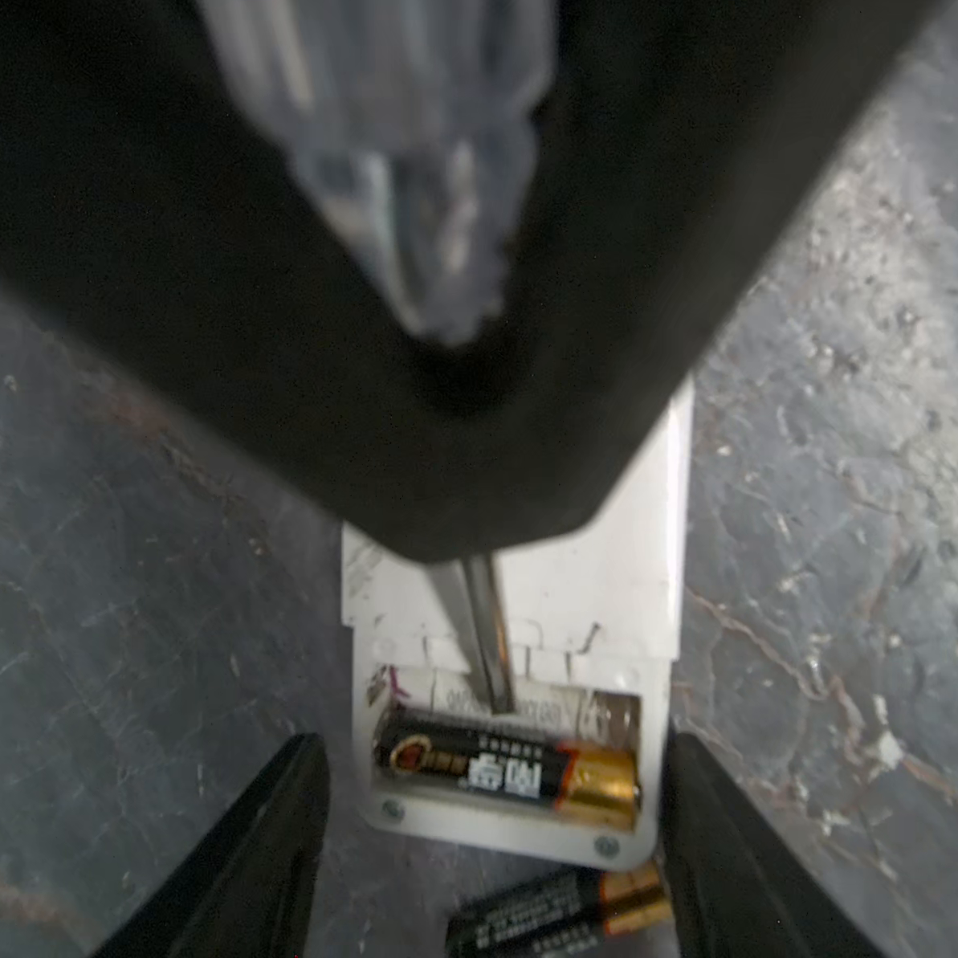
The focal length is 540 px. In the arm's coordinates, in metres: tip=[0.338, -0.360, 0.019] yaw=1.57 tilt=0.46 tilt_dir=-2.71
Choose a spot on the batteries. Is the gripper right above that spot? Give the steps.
Batteries: at (507, 775)
Going straight down, the gripper lands at: (483, 771)
Error right in the picture ≈ 0.005 m
Error up in the picture ≈ 0.003 m
Picture right, in the arm's axes = (cos(yaw), sin(yaw)) = (cos(1.57), sin(1.57)) = (0.001, 1.000)
Picture up, in the arm's axes = (-sin(yaw), cos(yaw)) = (-1.000, 0.001)
Move = error right * picture right + error up * picture up = 0.005 * (0.001, 1.000) + 0.003 * (-1.000, 0.001) = (-0.003, 0.005) m
New position = tip + move = (0.338, -0.360) + (-0.003, 0.005) = (0.335, -0.355) m
Length of the move = sqrt((-0.003)^2 + 0.005^2) = 0.006 m
Lined up (within 0.02 m)? 0.006 < 0.02, so yes
